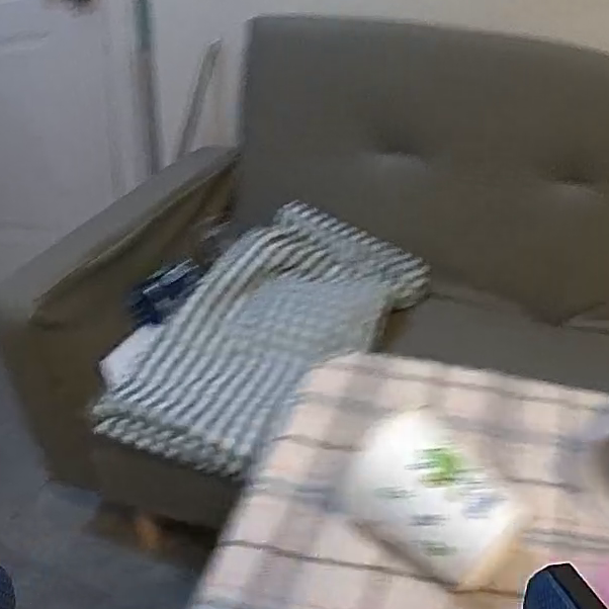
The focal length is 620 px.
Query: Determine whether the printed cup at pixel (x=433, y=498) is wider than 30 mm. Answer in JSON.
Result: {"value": true}
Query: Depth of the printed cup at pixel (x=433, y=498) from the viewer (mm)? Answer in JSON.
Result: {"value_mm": 283}
